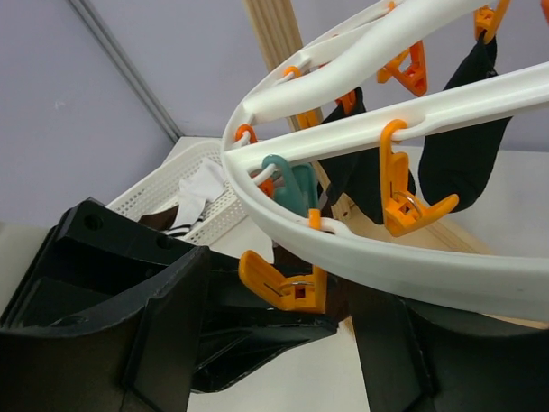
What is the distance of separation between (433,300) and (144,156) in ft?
3.237

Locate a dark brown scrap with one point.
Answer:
(341, 301)

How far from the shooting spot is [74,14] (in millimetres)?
763

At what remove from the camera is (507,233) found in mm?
560

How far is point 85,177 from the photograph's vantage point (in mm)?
836

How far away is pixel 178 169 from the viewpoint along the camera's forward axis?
33.26 inches

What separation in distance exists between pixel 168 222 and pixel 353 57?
69.1cm

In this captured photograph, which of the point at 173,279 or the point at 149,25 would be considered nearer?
the point at 173,279

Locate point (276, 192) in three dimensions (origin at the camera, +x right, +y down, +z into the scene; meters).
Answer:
(0.001, -0.006, 0.166)

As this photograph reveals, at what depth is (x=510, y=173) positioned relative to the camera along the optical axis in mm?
622

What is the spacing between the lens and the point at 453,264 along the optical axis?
0.081 meters

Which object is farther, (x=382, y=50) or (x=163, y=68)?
(x=163, y=68)

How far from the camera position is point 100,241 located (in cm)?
15.5

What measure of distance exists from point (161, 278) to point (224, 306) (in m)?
0.053

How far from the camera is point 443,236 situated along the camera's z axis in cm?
57.0

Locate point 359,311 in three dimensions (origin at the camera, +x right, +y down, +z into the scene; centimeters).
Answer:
(3.0, 3.7, 12.3)

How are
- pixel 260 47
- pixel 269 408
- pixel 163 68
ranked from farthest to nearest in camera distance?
pixel 163 68
pixel 269 408
pixel 260 47

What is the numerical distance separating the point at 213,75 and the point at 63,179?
40.9 centimetres
